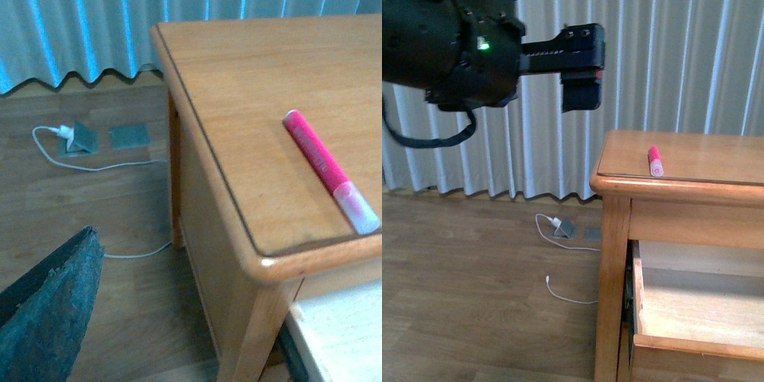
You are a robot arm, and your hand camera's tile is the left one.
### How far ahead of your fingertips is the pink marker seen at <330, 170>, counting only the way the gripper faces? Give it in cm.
The pink marker seen at <330, 170> is 16.9 centimeters ahead.

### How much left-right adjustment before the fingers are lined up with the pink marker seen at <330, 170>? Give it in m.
0.085 meters right.

